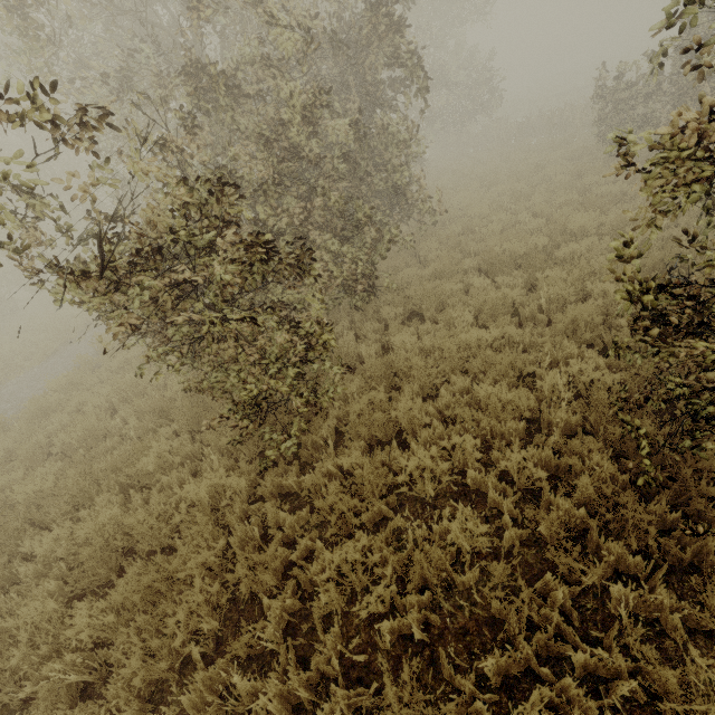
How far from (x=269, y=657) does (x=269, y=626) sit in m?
0.48

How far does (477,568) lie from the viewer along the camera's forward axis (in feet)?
11.5

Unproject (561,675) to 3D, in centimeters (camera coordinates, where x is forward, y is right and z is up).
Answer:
(274, 156, -243)

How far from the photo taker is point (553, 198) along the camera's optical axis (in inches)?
447

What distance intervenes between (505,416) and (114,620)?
471cm

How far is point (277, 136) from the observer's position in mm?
5754

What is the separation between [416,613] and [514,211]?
1148 cm

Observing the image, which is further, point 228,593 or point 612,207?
point 612,207

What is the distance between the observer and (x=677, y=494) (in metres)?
3.44

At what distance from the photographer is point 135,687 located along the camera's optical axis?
3240mm

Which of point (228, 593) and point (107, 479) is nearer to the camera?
point (228, 593)

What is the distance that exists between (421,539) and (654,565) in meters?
2.03

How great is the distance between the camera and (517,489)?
4.04m

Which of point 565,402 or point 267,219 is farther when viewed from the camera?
point 267,219

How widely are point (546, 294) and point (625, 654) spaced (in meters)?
5.18

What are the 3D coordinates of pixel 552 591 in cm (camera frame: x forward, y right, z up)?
(305, 166, -200)

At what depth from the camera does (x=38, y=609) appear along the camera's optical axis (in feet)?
12.1

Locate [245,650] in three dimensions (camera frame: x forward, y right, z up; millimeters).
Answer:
(3182, -999, -2610)

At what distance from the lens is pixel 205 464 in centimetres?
555

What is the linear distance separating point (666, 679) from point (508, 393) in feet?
9.08

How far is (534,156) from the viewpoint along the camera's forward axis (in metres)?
15.5

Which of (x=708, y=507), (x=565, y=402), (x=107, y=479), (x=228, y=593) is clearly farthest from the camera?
(x=107, y=479)

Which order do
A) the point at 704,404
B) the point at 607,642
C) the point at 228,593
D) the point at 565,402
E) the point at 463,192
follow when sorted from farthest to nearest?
the point at 463,192 > the point at 565,402 > the point at 228,593 > the point at 607,642 > the point at 704,404
